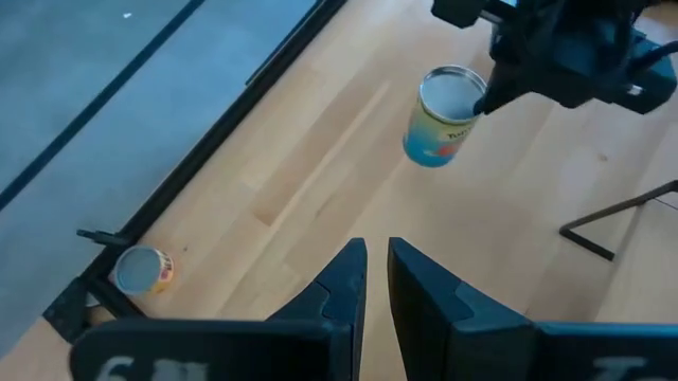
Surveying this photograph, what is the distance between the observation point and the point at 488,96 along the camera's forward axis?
0.306 meters

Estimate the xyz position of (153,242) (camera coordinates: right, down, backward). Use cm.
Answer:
(-27.1, 7.0, -49.0)

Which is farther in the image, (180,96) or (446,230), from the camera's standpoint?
(180,96)

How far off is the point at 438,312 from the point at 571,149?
0.525 metres

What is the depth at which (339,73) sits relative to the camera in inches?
21.76

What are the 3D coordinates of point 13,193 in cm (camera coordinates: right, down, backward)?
(-147.6, -0.5, -152.4)

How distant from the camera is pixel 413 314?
76 millimetres

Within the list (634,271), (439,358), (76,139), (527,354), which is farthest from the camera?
(76,139)

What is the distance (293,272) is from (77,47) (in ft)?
6.754

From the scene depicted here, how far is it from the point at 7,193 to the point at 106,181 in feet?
1.537

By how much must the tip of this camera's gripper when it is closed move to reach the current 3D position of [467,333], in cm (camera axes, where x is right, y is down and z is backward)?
(0.9, 0.2, 5.8)

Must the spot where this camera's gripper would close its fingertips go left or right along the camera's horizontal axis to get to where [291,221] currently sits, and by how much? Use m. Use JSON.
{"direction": "left", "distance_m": 0.080}

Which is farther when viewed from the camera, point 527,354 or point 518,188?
point 518,188

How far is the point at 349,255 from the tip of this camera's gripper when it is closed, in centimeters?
2.0

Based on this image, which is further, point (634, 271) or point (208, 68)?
point (208, 68)

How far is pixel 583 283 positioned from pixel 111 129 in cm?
184.4

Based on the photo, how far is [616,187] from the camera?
45.7 centimetres

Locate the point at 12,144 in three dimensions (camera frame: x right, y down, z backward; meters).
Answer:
(-1.564, -0.237, -1.611)

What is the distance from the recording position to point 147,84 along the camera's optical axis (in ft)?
5.409

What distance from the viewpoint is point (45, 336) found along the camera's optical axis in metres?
0.449

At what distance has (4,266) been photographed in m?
1.416

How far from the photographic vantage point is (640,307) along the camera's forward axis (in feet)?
0.911

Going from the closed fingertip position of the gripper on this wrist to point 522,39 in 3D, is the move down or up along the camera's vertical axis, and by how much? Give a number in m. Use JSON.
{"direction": "up", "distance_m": 0.126}

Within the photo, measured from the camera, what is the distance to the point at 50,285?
4.499 feet

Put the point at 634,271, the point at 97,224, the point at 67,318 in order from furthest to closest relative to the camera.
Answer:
the point at 97,224
the point at 67,318
the point at 634,271

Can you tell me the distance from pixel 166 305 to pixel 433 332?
486mm

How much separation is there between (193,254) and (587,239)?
0.527 m
